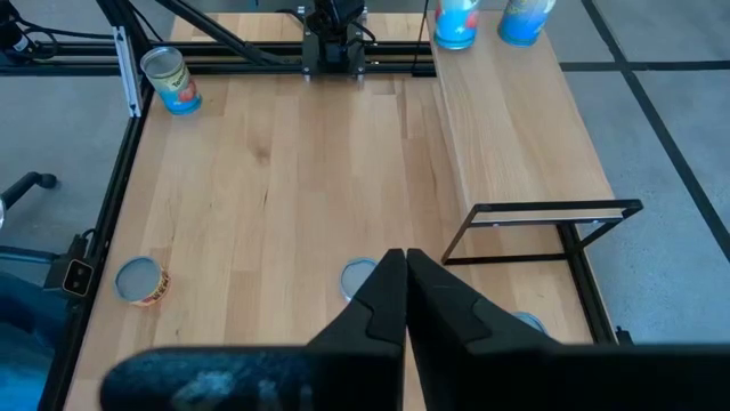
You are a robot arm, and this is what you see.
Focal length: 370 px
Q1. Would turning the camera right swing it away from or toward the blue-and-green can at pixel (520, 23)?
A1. Toward

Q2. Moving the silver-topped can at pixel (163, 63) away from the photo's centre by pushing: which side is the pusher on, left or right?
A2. Right

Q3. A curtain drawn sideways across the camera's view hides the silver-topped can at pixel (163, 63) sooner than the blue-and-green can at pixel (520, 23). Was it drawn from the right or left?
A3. Left

